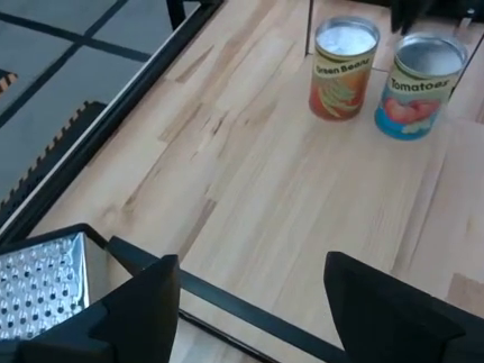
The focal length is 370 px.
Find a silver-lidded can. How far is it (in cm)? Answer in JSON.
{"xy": [430, 60], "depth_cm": 36.3}
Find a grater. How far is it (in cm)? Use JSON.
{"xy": [43, 277], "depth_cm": 37.7}
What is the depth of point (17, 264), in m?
0.386
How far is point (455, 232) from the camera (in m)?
0.413
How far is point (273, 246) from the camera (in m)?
0.389
